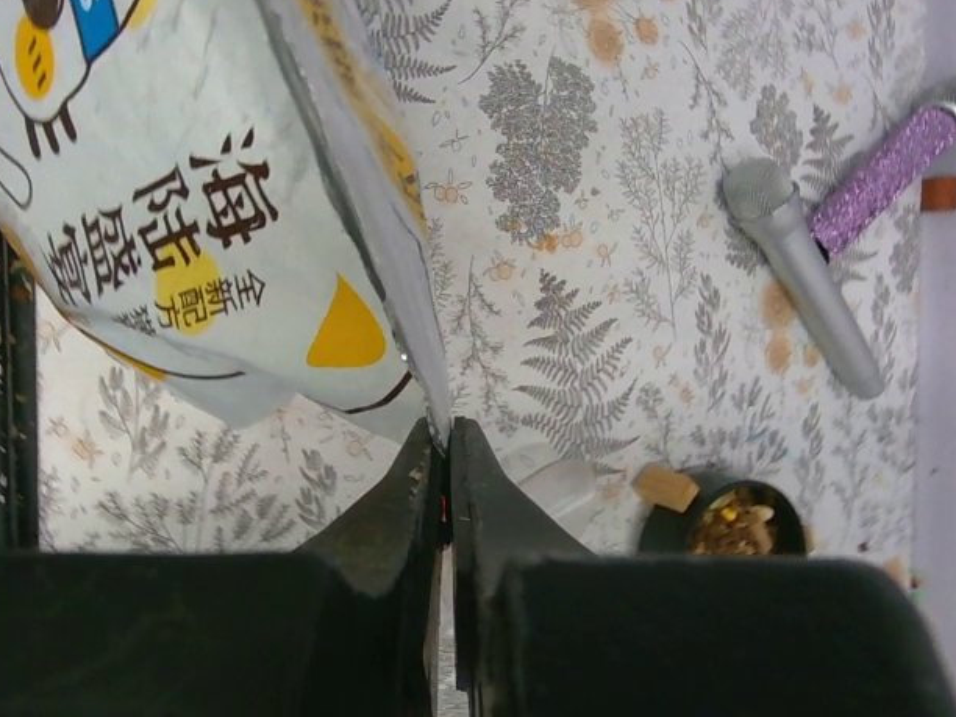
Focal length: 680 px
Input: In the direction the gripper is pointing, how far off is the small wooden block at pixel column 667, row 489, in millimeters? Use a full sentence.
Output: To be level with the small wooden block at pixel column 667, row 489, the gripper must still advance 141 mm.
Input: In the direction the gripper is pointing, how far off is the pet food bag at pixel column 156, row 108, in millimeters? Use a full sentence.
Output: To be level with the pet food bag, the gripper must still advance 73 mm.
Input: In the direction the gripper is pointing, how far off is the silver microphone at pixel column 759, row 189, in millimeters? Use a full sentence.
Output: To be level with the silver microphone at pixel column 759, row 189, the gripper must still advance 318 mm.
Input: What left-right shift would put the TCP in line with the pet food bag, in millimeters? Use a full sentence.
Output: The horizontal offset in the image from the tool tip to the pet food bag is 73 mm left.
